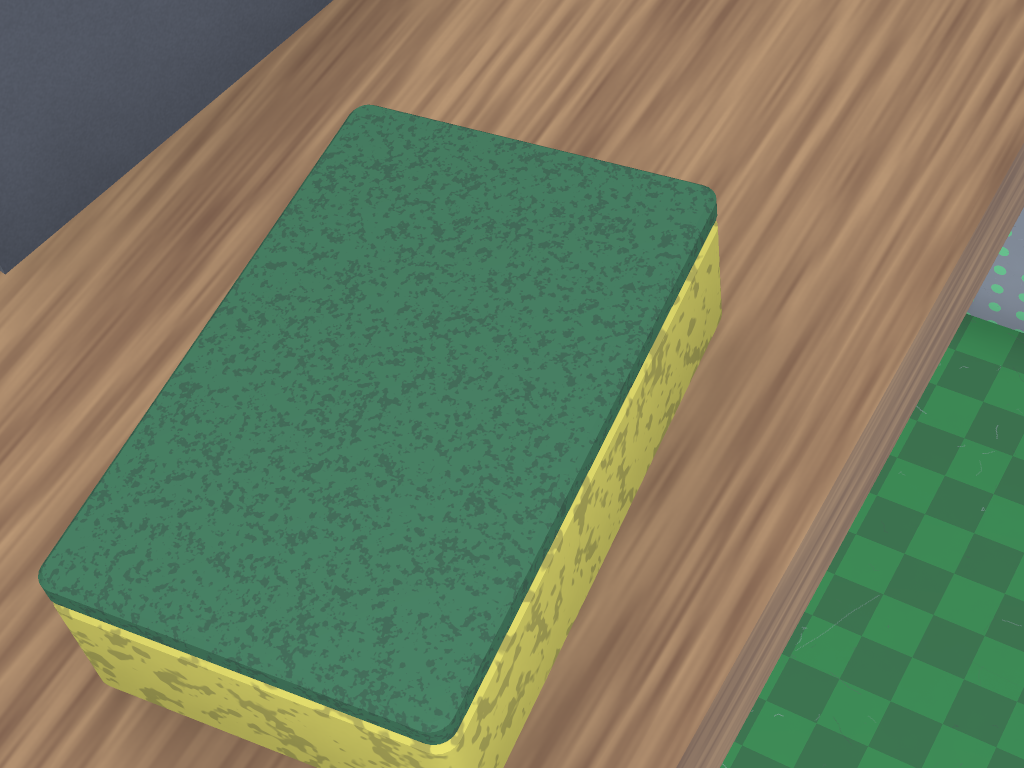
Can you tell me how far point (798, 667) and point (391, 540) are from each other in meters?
1.051

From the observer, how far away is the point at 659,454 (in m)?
0.314

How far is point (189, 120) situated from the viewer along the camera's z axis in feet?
1.251

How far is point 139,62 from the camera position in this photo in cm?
36.2

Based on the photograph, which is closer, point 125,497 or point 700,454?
point 125,497

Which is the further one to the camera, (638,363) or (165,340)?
(165,340)

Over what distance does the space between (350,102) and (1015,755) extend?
0.975m

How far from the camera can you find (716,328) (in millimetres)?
330

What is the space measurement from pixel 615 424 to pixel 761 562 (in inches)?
1.43

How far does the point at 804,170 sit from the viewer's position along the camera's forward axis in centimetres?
35.1

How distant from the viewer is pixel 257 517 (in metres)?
0.275

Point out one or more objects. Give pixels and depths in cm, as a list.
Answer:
- sponge [398, 448]: 28.0 cm

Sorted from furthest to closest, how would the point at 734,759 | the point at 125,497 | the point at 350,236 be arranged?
the point at 734,759
the point at 350,236
the point at 125,497

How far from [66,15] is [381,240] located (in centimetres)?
8.5

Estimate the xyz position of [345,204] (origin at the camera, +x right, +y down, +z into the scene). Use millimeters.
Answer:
(-29, -31, 313)

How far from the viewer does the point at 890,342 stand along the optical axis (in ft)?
1.059

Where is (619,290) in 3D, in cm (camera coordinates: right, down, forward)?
(1.8, -1.5, 29.3)

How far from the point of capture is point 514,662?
0.887ft
